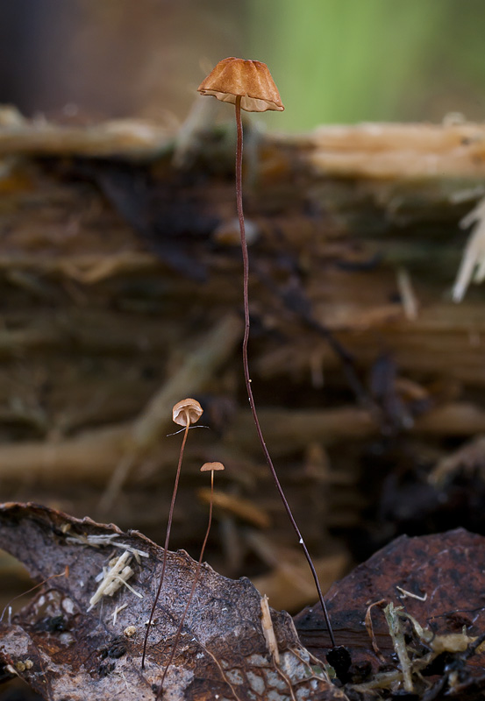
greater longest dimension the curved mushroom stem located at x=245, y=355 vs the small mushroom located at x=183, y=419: the curved mushroom stem
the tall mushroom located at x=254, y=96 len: 2.7 inches
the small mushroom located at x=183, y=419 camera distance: 4.4 inches
